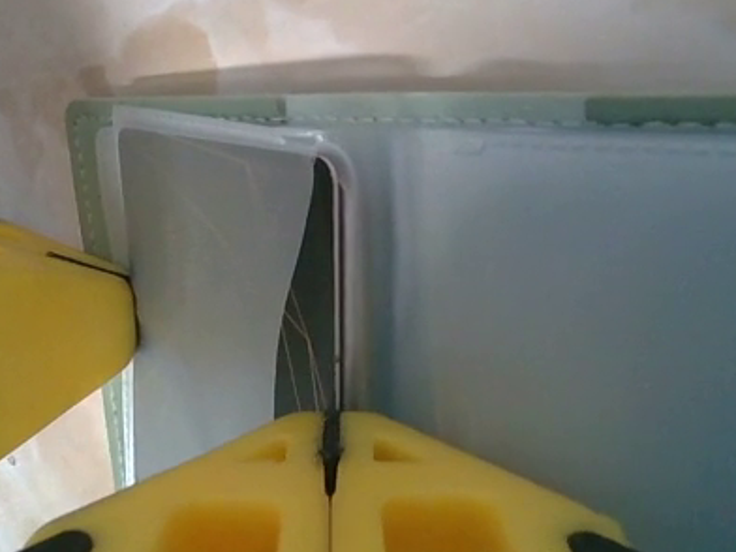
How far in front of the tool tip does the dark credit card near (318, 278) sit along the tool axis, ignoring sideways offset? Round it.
0.02 metres.
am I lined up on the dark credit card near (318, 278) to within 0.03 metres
Yes.
